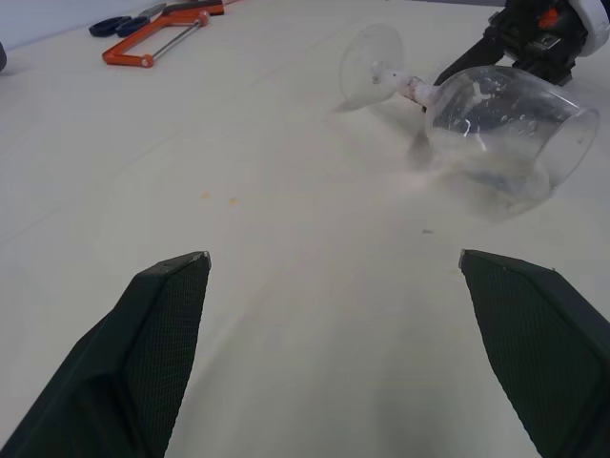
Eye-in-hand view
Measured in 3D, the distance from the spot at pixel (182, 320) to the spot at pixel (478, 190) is 22cm.
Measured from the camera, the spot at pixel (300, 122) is 31cm away.
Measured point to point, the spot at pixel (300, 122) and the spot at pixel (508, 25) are 17cm apart.
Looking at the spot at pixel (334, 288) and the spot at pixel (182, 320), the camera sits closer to the spot at pixel (182, 320).
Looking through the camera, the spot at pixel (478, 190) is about 24cm away.
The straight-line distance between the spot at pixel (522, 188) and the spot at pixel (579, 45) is 11cm.
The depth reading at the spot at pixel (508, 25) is 26cm.
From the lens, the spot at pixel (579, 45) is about 25cm away.
